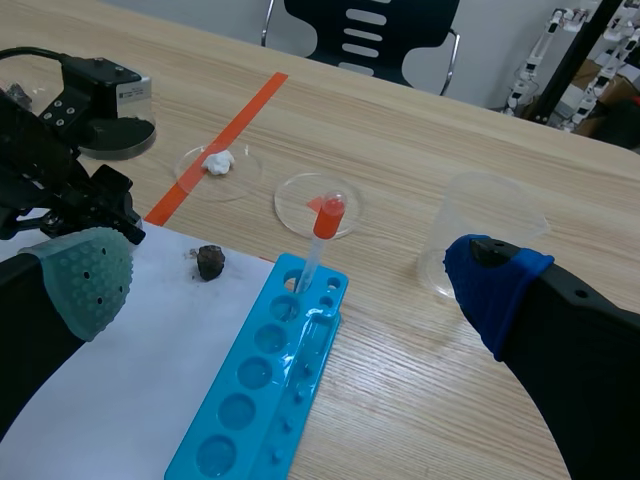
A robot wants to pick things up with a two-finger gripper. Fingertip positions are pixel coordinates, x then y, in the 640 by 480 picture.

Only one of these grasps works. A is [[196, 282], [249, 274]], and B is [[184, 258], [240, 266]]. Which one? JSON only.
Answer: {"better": "B", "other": "slips"}

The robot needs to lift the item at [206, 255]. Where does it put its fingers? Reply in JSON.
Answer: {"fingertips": [[184, 269], [237, 261]]}

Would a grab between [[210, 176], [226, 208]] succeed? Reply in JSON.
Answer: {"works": false, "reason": "finger_hits_object"}

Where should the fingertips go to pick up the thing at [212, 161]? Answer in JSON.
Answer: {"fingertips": [[192, 167], [242, 169]]}

